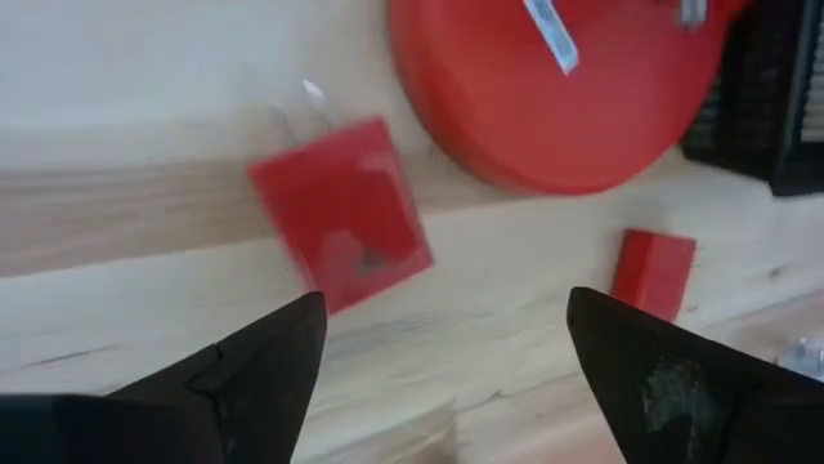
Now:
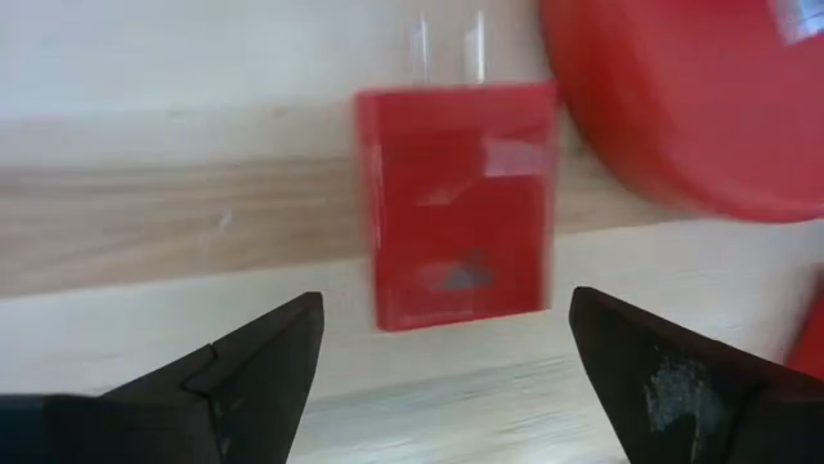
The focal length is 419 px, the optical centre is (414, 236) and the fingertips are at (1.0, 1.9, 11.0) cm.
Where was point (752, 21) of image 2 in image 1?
[537, 58]
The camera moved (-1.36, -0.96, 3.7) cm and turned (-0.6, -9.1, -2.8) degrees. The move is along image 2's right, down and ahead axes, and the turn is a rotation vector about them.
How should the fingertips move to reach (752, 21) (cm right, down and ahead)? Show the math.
Match in image 1: (537, 58)
Lens distortion: small
Corrected for the turn = (537, 58) rotated by (0.6, 9.1, 2.8) degrees = (624, 49)
Disparity in x = 624 - 752 = -128 px
Pixels from centre = 624 - 414 = 210 px
Depth = (focal length * move right - pixels from centre * move ahead) / disparity = (419 * (-1.36) - 210 * 3.7) / (-128) = (-569.84 - 777) / (-128) = -1346.84 / (-128) = 10.5 cm
Right of the camera: about 8.6 cm
Down from the camera: about -5.5 cm
Offset = (right, down, depth) - fingertips = (8.6, -5.5, 10.5) - (1.0, 1.9, 11.0) = (7.6, -7.4, -0.5) cm
Would closing now pinch that exact spot? no
